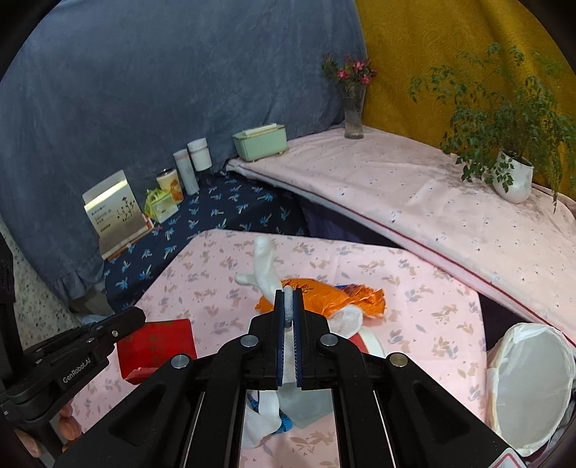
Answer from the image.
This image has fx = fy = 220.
**What's the camera's distance to point (130, 279)? I need it in m. Roughly is fine. Return JSON.**
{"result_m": 0.50}

**how far apart point (260, 306) and point (179, 251)
I need it in m. Roughly is fine. Return JSON.**
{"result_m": 0.36}

**Which is closer to the camera if you compare point (312, 289) and point (179, 251)? Return JSON.**
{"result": "point (312, 289)"}

**Distance, point (432, 293) to point (152, 313)? I need it in m. Roughly is fine. Return JSON.**
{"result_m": 0.53}

**Out of point (152, 313) and point (260, 306), which is closer in? Return JSON.**
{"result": "point (260, 306)"}

**What depth would a depth sensor at the camera report for point (380, 68)? I need it in m. Roughly is fine. Return JSON.**
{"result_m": 0.72}

**Depth to point (432, 293), please. I need it in m. Roughly is fine. Return JSON.**
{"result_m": 0.32}

